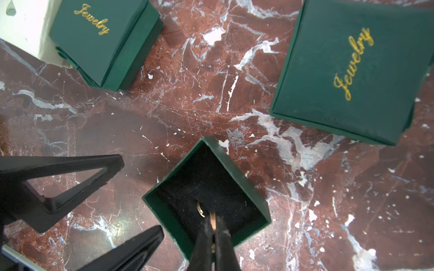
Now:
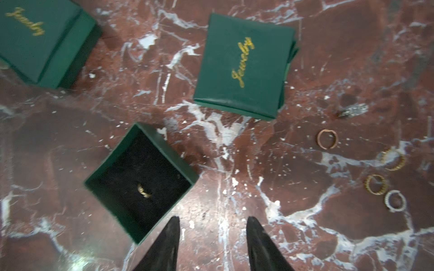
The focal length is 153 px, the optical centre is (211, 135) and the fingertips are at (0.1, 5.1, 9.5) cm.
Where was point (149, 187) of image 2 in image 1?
[208, 208]
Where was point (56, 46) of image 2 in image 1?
[121, 45]
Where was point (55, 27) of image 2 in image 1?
[121, 24]
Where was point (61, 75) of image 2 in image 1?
[122, 77]
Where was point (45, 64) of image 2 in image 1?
[110, 65]
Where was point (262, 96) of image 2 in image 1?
[379, 114]
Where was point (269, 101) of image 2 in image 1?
[389, 121]
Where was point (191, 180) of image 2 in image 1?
[262, 210]
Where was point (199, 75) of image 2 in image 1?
[282, 79]
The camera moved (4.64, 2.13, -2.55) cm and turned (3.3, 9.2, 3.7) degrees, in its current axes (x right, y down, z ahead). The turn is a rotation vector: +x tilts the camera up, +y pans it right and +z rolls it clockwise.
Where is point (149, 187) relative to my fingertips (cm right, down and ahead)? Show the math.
Match in image 1: (208, 208)
Lens distortion: small
With the camera's turn undone = (208, 208) rotated by (-3.3, -9.2, -3.7) degrees = (188, 221)
Shift in x = 188 − 149 = 39 px
Pixels from centre = 188 − 211 = -23 px
Depth = (focal length × move right − pixels from centre × move ahead) / shift = (153 × 4.64 − (-23) × (-2.55)) / 39 = (709.92 − 58.65) / 39 = 651.27 / 39 = 16.7 cm
Right of the camera ≈ -6.8 cm
Down from the camera ≈ 5.3 cm
Offset = (right, down, depth) − fingertips = (-6.8, 5.3, 16.7) − (0.1, 5.1, 9.5) = (-6.9, 0.2, 7.2) cm
Between the fingers? no
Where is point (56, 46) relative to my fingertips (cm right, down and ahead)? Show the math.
Match in image 1: (121, 45)
Lens distortion: small
With the camera's turn undone = (121, 45) rotated by (-3.3, -9.2, -3.7) degrees = (82, 54)
Shift in x = 82 − 56 = 26 px
Pixels from centre = 82 − 211 = -129 px
Depth = (focal length × move right − pixels from centre × move ahead) / shift = (153 × 4.64 − (-129) × (-2.55)) / 26 = (709.92 − 328.95) / 26 = 380.97 / 26 = 14.7 cm
Right of the camera ≈ -14.9 cm
Down from the camera ≈ -8.0 cm
Offset = (right, down, depth) − fingertips = (-14.9, -8.0, 14.7) − (0.1, 5.1, 9.5) = (-15.0, -13.1, 5.2) cm
Between the fingers? no
